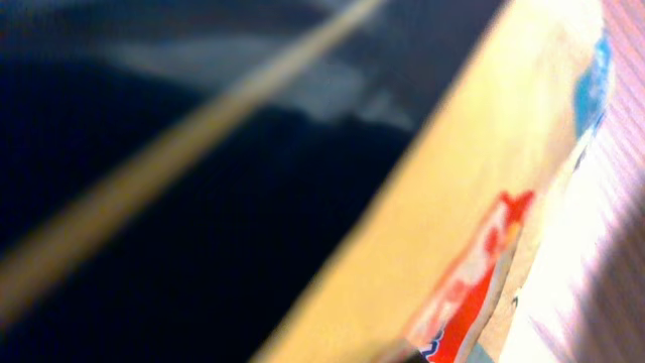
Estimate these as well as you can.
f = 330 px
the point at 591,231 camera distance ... 14.8 centimeters.
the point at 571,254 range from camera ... 15.4 centimeters.
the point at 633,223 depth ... 13.7 centimeters.
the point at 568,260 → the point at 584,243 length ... 1.1 centimeters.
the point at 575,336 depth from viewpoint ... 15.4 centimeters.
